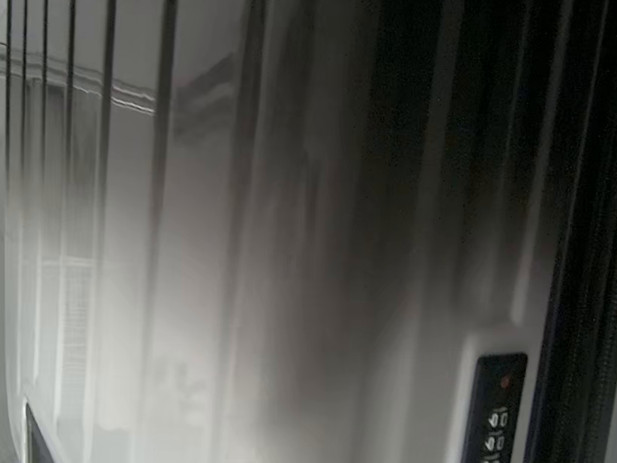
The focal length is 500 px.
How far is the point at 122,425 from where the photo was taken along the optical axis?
0.195 meters

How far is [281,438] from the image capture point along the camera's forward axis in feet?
0.402

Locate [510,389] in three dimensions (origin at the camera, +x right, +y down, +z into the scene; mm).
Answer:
(57, 41, 133)

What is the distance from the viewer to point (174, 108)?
0.164 m

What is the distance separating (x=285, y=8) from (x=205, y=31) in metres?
0.040

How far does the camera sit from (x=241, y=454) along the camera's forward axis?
0.130 m

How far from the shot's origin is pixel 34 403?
33.0 cm

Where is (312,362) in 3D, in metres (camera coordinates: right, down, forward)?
(0.002, 0.030, 0.120)

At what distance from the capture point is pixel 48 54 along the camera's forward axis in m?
0.295

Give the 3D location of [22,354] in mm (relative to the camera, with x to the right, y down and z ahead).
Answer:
(-197, 82, 360)

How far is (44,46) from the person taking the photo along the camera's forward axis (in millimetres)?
307

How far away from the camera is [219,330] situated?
143mm

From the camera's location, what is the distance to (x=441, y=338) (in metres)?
0.124
